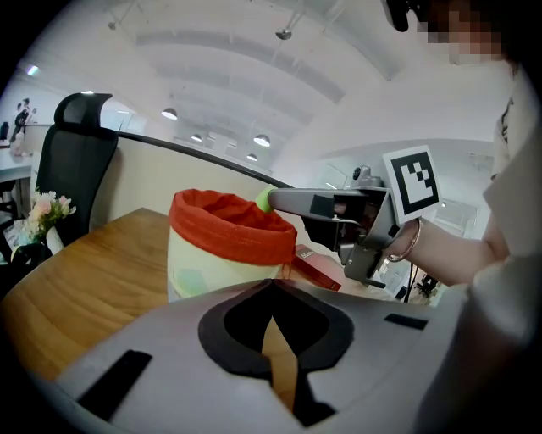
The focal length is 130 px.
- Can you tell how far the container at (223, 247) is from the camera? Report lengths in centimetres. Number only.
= 10.2
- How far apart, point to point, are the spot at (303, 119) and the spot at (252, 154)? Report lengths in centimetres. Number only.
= 273.8
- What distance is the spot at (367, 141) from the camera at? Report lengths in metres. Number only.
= 1.562
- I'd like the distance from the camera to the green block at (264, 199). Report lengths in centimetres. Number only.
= 15.3
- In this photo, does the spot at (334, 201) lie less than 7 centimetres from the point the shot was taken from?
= no
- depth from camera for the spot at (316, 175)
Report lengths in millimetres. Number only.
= 3471
